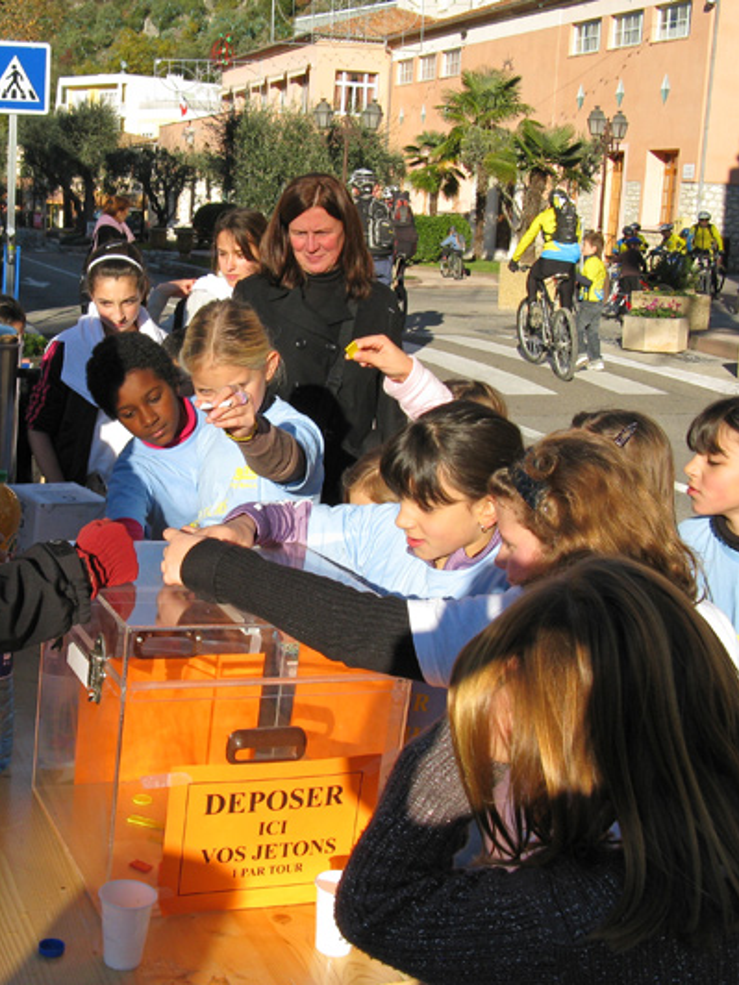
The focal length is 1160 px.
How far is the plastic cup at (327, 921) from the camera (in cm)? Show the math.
Opposite edges: (324, 870), (334, 958)
Real size ~ 13.8 cm
Size in the image = sqrt((334 - 324)**2 + (958 - 870)**2) = 89 px
Distance = focal length * real size / size in the image = 1160 * 13.8 / 89 = 179.9 cm
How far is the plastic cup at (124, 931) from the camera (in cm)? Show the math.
Opposite edges: (127, 879), (127, 970)
Real size ~ 13.8 cm
Size in the image = 970 - 879 = 91 px
Distance = focal length * real size / size in the image = 1160 * 13.8 / 91 = 175.9 cm
